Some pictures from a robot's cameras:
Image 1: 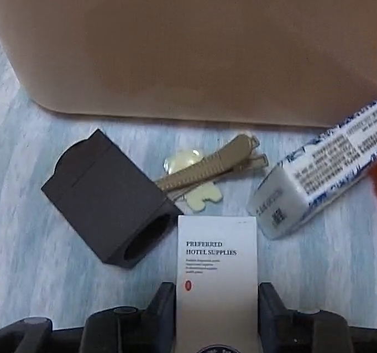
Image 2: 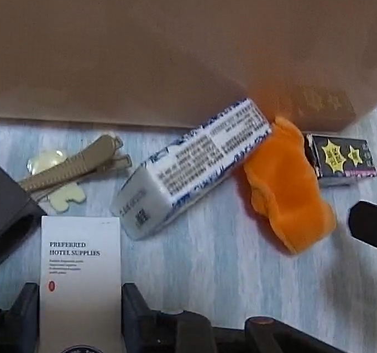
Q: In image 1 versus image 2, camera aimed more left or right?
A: left
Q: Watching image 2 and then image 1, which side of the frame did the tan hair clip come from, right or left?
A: left
